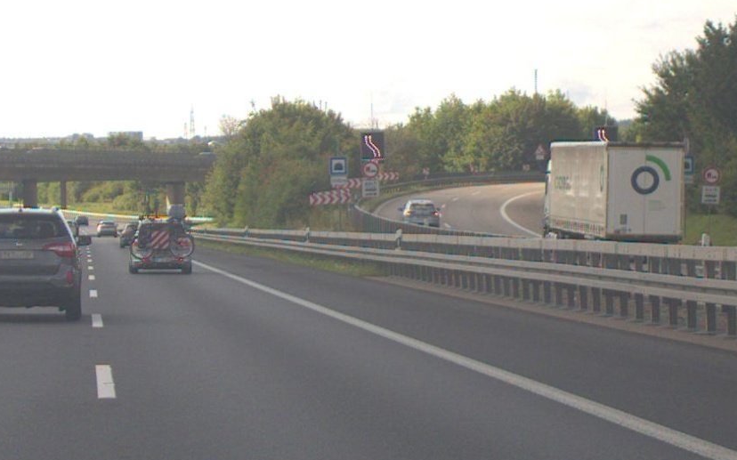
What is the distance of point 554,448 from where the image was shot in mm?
19984

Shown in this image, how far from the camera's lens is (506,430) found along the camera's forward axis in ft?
72.0

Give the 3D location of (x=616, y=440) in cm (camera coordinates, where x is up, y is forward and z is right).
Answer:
(-143, 2097, 169)

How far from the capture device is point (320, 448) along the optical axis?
786 inches

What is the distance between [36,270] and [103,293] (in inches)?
43.2

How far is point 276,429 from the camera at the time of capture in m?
21.9

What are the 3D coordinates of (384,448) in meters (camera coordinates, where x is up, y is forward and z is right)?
(-1.42, 20.04, 0.10)

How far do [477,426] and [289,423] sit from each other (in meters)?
1.39

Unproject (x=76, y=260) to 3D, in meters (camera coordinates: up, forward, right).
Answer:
(-0.44, 44.15, -4.24)

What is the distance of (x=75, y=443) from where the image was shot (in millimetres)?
20300

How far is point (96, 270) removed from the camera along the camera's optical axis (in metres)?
43.9

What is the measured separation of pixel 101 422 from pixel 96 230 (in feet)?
71.4

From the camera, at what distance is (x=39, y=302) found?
44.8 m

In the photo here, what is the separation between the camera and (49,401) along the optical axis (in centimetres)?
2478

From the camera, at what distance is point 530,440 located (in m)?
21.0
